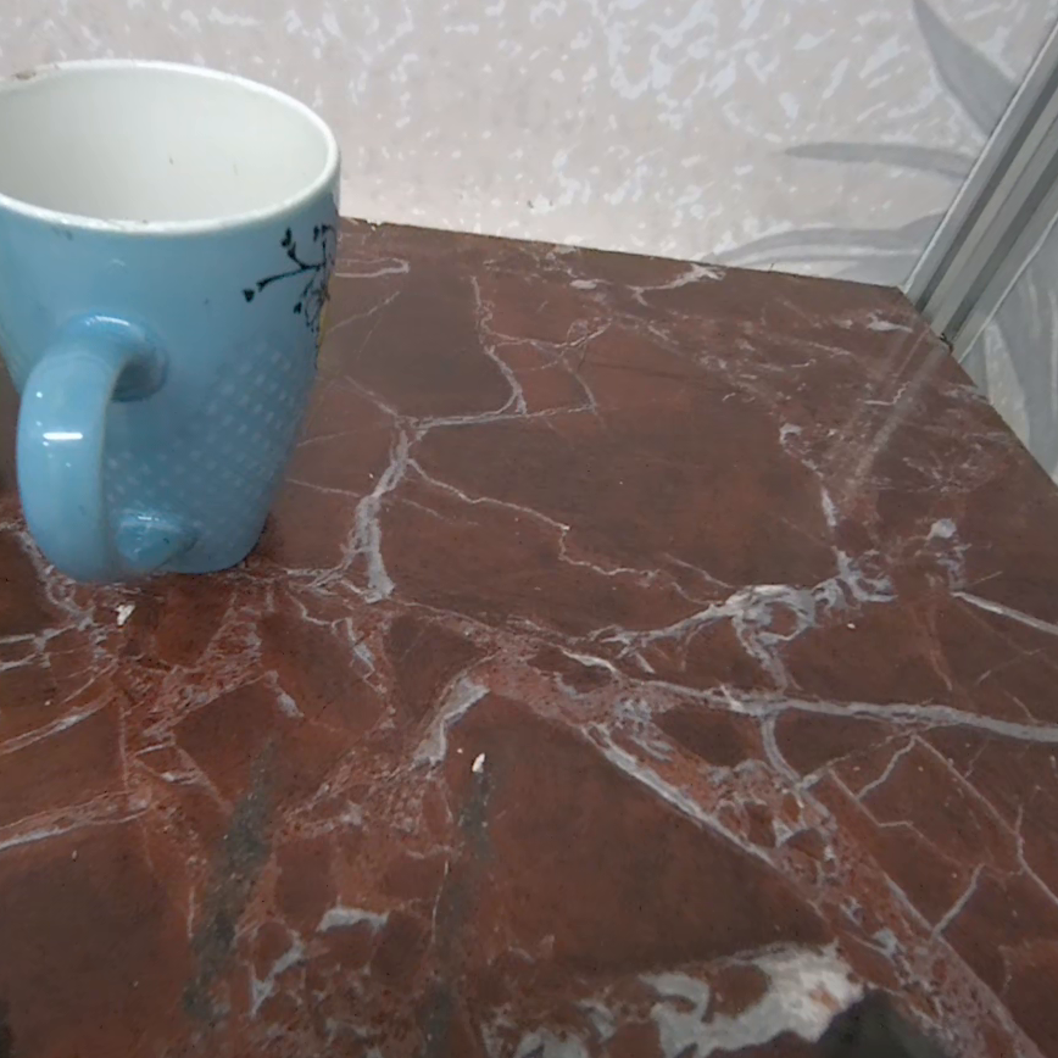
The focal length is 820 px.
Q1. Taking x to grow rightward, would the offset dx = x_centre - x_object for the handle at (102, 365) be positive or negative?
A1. positive

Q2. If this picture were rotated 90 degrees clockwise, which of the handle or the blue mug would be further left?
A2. the handle

